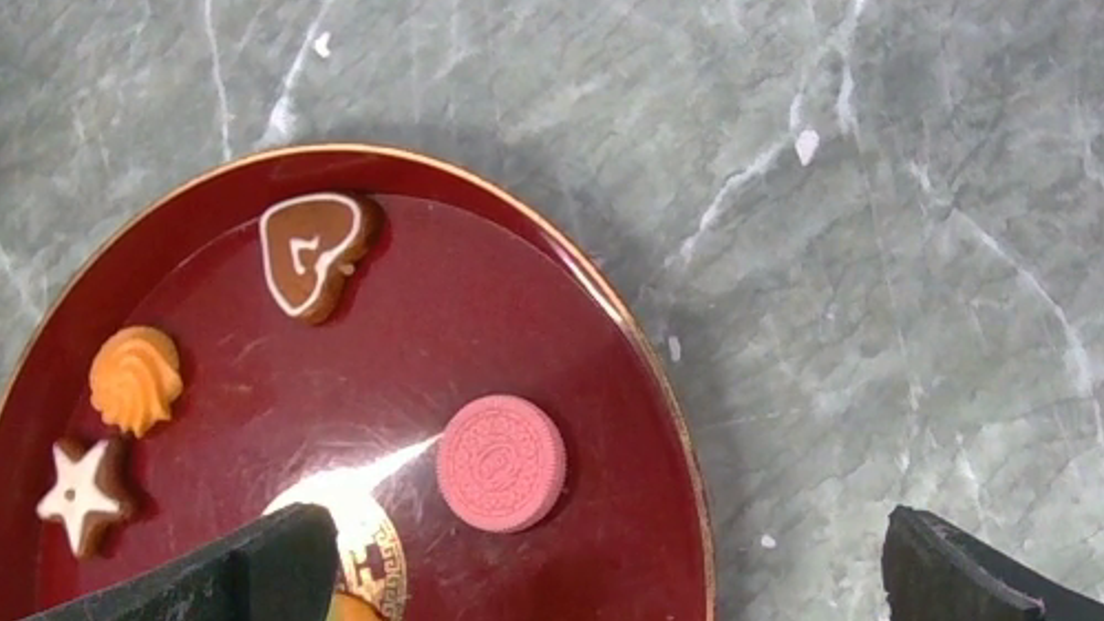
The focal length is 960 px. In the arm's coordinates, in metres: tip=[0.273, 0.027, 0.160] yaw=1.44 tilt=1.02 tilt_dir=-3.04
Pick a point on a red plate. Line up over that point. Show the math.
Red plate: at (553, 617)
Going straight down, the gripper lands at: (806, 523)
Offset right in the picture ≈ -0.082 m
Offset up in the picture ≈ -0.030 m
Picture right, in the arm's axes = (cos(yaw), sin(yaw)) = (cos(1.44), sin(1.44)) = (0.130, 0.991)
Picture up, in the arm's axes = (-sin(yaw), cos(yaw)) = (-0.991, 0.130)
Move = offset right · picture right + offset up · picture up = -0.082 · (0.130, 0.991) + (-0.030) · (-0.991, 0.130) = (0.019, -0.085) m
Goal = tip + move = (0.273, 0.027) + (0.019, -0.085) = (0.292, -0.058) m
Distance to move = √(0.019² + (-0.085)²) = 0.087 m
Lined up already (within 0.02 m)? 0.087 ≥ 0.02, so no
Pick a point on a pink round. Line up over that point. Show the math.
Pink round: at (500, 447)
Going straight down, the gripper lands at: (806, 523)
Offset right in the picture ≈ -0.097 m
Offset up in the picture ≈ 0.025 m
Picture right, in the arm's axes = (cos(yaw), sin(yaw)) = (cos(1.44), sin(1.44)) = (0.130, 0.991)
Picture up, in the arm's axes = (-sin(yaw), cos(yaw)) = (-0.991, 0.130)
Move = offset right · picture right + offset up · picture up = -0.097 · (0.130, 0.991) + 0.025 · (-0.991, 0.130) = (-0.037, -0.093) m
Goal = tip + move = (0.273, 0.027) + (-0.037, -0.093) = (0.236, -0.066) m
Distance to move = √((-0.037)² + (-0.093)²) = 0.100 m
Lined up already (within 0.02 m)? 0.100 ≥ 0.02, so no
